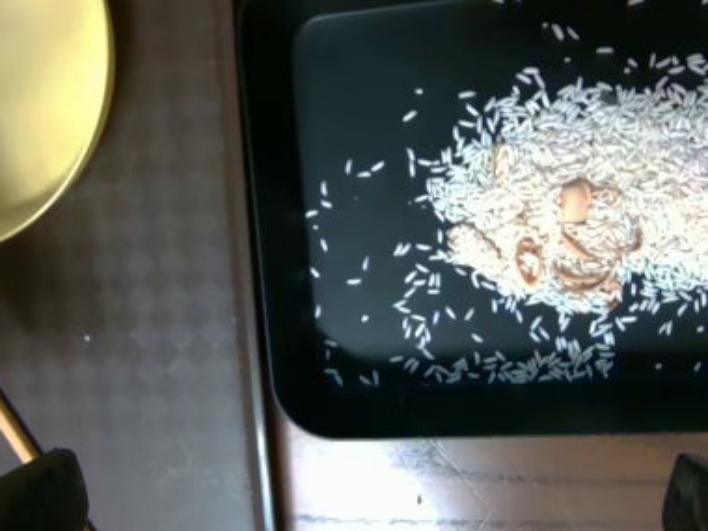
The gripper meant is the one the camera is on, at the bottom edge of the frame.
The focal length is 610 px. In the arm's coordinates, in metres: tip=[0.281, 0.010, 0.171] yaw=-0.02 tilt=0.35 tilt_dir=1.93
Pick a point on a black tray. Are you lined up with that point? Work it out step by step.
Black tray: pixel (366, 25)
Where the gripper would land: (422, 318)
Offset right in the image ≈ -0.026 m
Offset up in the image ≈ 0.128 m
Image right, in the arm's axes = (cos(yaw), sin(yaw)) = (cos(-0.02), sin(-0.02)) = (1.000, -0.020)
Image up, in the arm's axes = (-sin(yaw), cos(yaw)) = (0.020, 1.000)
Move = offset right × image right + offset up × image up = -0.026 × (1.000, -0.020) + 0.128 × (0.020, 1.000) = (-0.023, 0.129) m
New position = tip + move = (0.281, 0.010) + (-0.023, 0.129) = (0.258, 0.139) m
Length of the move = √((-0.023)² + 0.129²) = 0.131 m
Lined up (within 0.02 m)? 0.131 ≥ 0.02, so no
